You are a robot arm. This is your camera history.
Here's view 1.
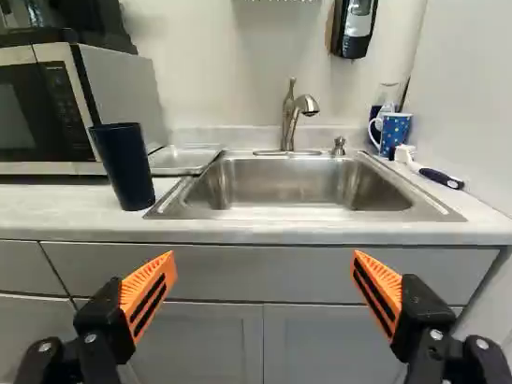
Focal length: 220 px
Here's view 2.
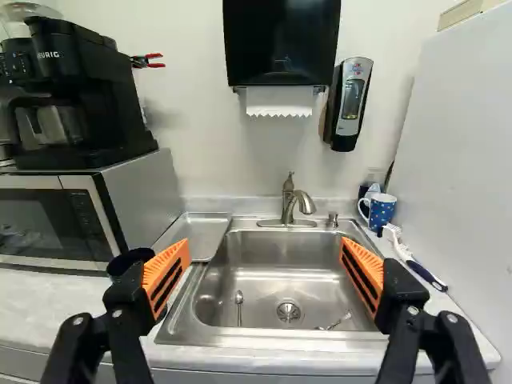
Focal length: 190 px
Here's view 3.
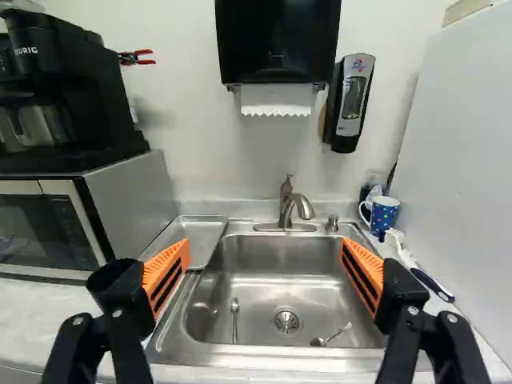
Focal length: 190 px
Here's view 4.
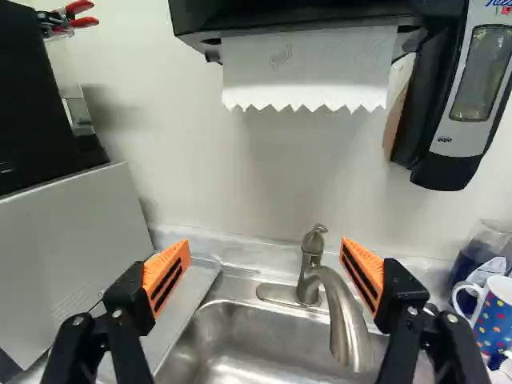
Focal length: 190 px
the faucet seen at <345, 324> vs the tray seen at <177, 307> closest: the faucet
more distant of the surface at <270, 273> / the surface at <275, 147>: the surface at <270, 273>
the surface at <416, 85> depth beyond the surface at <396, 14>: 158 mm
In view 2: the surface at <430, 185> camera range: 593 mm
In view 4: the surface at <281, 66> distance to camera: 225 mm
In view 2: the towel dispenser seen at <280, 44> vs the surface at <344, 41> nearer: the towel dispenser seen at <280, 44>
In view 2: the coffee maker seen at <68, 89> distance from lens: 468 mm
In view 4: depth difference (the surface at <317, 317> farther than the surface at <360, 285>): 303 mm
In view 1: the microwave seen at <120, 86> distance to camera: 644 mm
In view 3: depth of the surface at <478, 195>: 434 mm
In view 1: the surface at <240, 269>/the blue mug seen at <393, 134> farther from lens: the blue mug seen at <393, 134>
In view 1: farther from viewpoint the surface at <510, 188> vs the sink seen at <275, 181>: the sink seen at <275, 181>
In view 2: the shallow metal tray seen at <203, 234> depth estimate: 782 mm
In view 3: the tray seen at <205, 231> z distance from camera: 795 mm
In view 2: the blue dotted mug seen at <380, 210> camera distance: 752 mm
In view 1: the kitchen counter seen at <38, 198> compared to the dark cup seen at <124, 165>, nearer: the dark cup
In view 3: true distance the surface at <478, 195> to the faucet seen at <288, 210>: 504 mm
